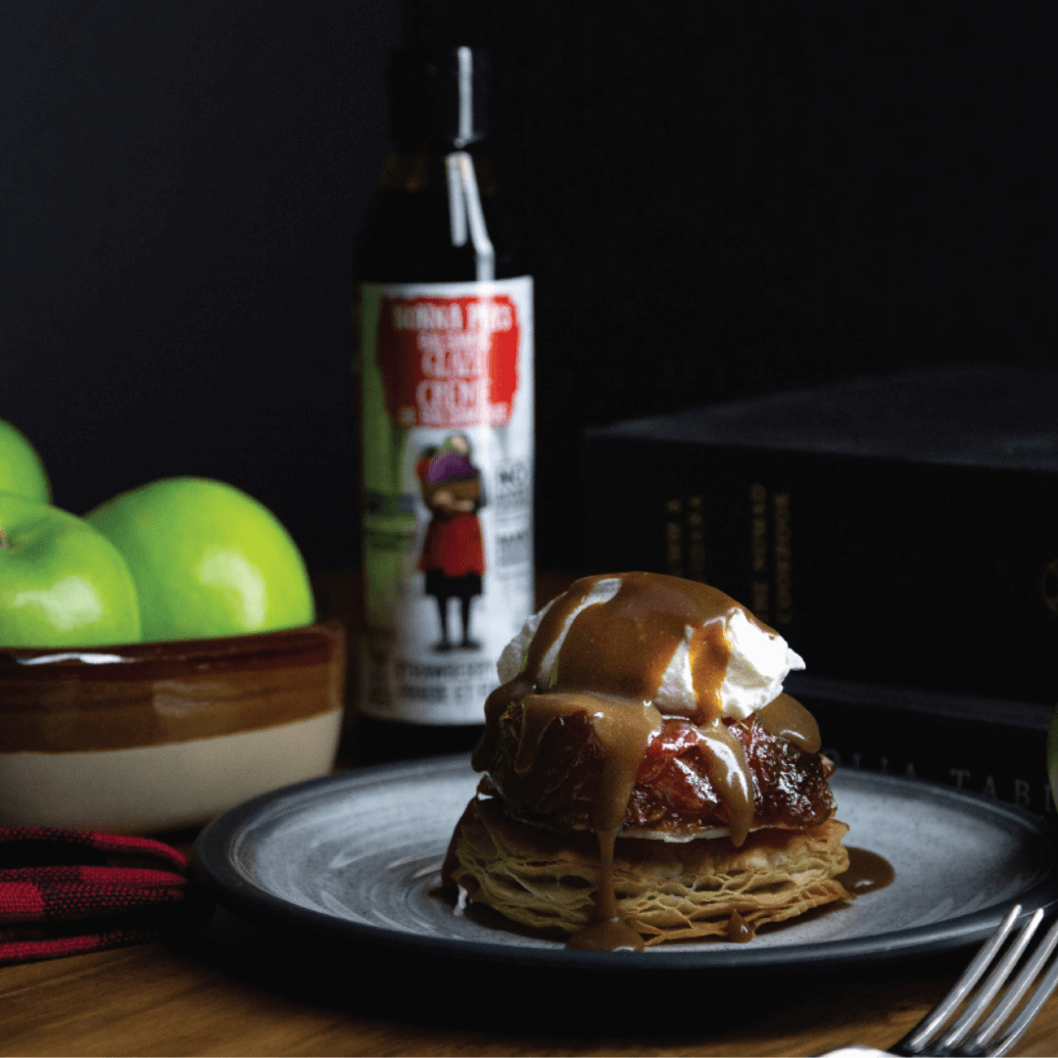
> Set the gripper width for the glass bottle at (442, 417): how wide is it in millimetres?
50 millimeters.
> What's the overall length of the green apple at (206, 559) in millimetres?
68 millimeters.
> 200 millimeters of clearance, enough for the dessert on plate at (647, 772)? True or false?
True.
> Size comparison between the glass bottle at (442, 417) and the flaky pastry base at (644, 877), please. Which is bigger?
The glass bottle.
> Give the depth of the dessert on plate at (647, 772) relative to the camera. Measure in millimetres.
566 millimeters.
